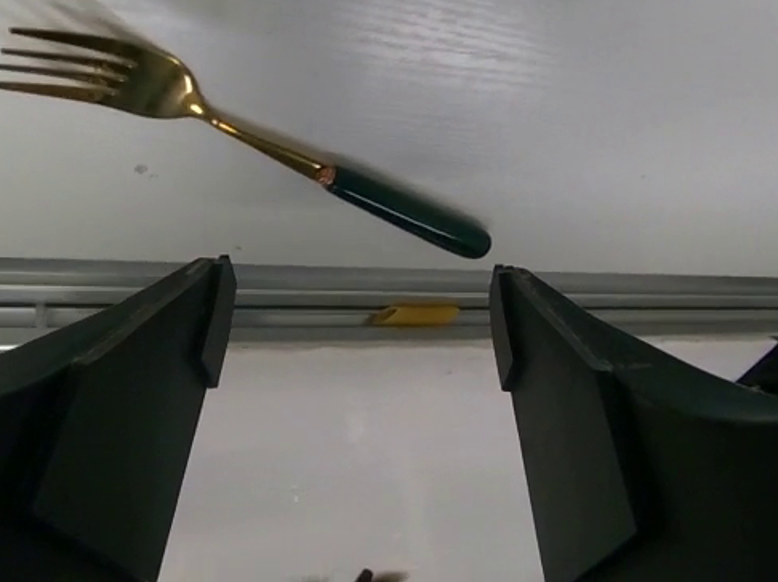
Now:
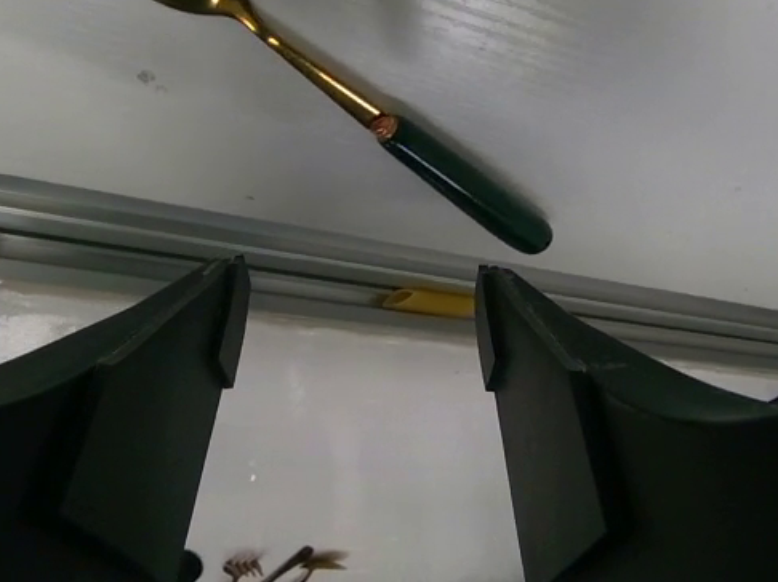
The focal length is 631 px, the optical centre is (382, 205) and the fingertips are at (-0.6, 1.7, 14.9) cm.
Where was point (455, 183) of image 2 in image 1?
[397, 212]
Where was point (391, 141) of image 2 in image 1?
[334, 186]
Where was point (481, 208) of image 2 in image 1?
[425, 229]
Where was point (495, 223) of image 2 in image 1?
[441, 238]
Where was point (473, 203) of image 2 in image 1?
[417, 226]
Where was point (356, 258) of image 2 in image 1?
[342, 286]
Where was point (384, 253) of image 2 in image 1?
[363, 278]
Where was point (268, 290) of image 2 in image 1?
[274, 324]
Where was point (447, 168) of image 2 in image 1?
[387, 201]
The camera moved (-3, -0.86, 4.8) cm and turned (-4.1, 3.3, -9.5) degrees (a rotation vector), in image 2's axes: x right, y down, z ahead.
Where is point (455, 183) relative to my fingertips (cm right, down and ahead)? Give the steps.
In image 1: (397, 212)
Lens distortion: small
With the camera's turn undone = (397, 212) rotated by (4.1, -3.3, 9.5) degrees = (363, 166)
Disparity in x = 363 - 455 = -92 px
Pixels from centre = 363 - 382 = -19 px
Depth = (focal length × move right - pixels from centre × move ahead) / disparity = (631 × (-3) - (-19) × 4.8) / (-92) = (-1893 - (-91.2)) / (-92) = -1801.8 / (-92) = 19.6 cm
Right of the camera = (x - centre x) × depth / focal length = (455 - 382) × 19.6 / 631 = 2.3 cm
Down from the camera = (y - centre y) × depth / focal length = (183 - 205) × 19.6 / 631 = -0.7 cm
From the fingertips = (right, down, depth) - fingertips = (2.3, -0.7, 19.6) - (-0.6, 1.7, 14.9) = (2.9, -2.4, 4.7) cm
Is that point where the fingertips would close? no
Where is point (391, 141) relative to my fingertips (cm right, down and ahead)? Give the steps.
In image 1: (334, 186)
Lens distortion: small
With the camera's turn undone = (334, 186) rotated by (4.1, -3.3, 9.5) degrees = (305, 130)
Disparity in x = 305 - 391 = -86 px
Pixels from centre = 305 - 382 = -77 px
Depth = (focal length × move right - pixels from centre × move ahead) / disparity = (631 × (-3) - (-77) × 4.8) / (-86) = (-1893 - (-369.6)) / (-86) = -1523.4 / (-86) = 17.7 cm
Right of the camera = (x - centre x) × depth / focal length = (391 - 382) × 17.7 / 631 = 0.3 cm
Down from the camera = (y - centre y) × depth / focal length = (141 - 205) × 17.7 / 631 = -1.8 cm
From the fingertips = (right, down, depth) - fingertips = (0.3, -1.8, 17.7) - (-0.6, 1.7, 14.9) = (0.9, -3.5, 2.8) cm
Is that point where the fingertips would close? no
